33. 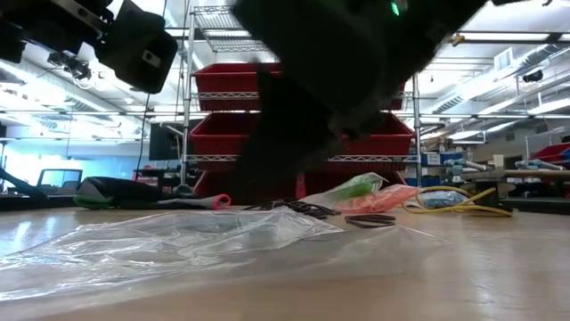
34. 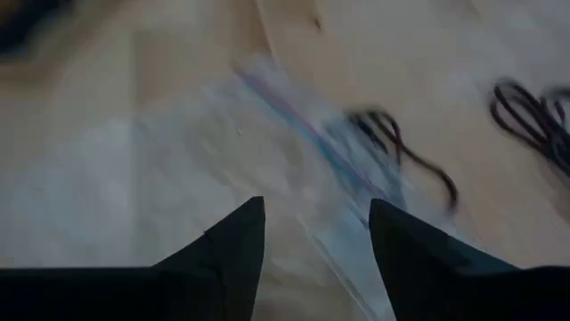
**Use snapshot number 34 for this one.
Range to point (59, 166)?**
Along the camera's viewing axis, point (59, 166) is 14.3 centimeters out.

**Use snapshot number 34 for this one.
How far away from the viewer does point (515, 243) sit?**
In camera coordinates, point (515, 243) has a depth of 14.5 centimeters.

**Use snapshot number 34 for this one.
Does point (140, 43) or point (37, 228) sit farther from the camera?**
Measured from the camera, the farther of point (140, 43) and point (37, 228) is point (140, 43).

